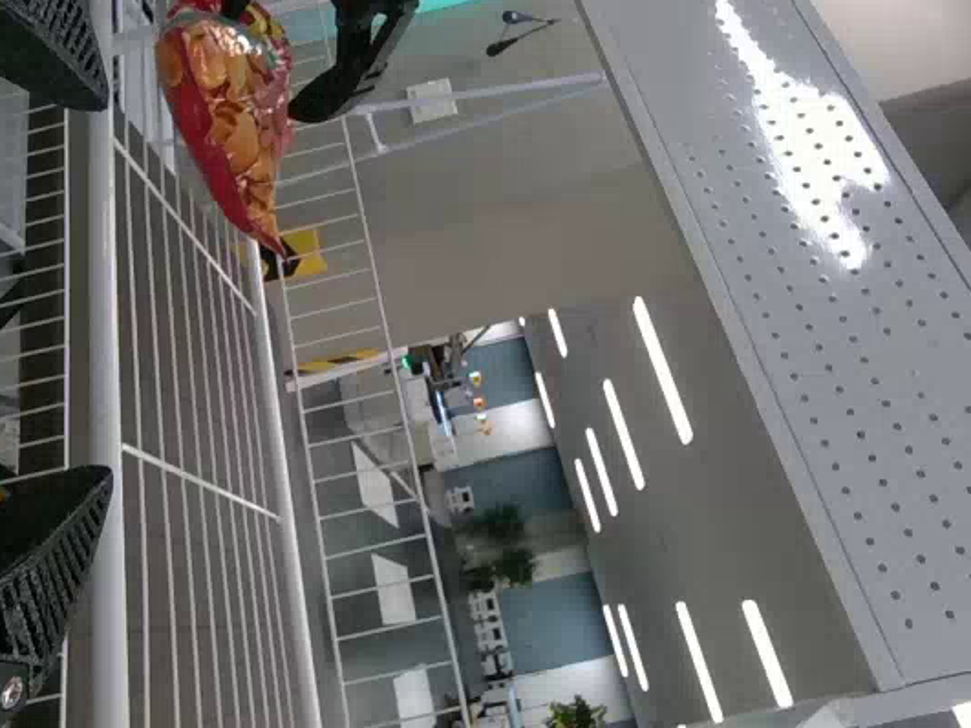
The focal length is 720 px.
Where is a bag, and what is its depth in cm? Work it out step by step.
Position in the image: (224, 107)
Opposite edges: (171, 114), (285, 112)
Span in the image = √((285 - 171)² + (114 - 112)²) = 114 px
True span ≈ 7.7 cm
Depth = focal length × true span / span in the image = 720 × 7.7 / 114 = 48.6 cm
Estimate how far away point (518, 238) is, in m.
1.939
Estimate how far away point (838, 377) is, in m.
0.503
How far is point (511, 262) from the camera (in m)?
2.053
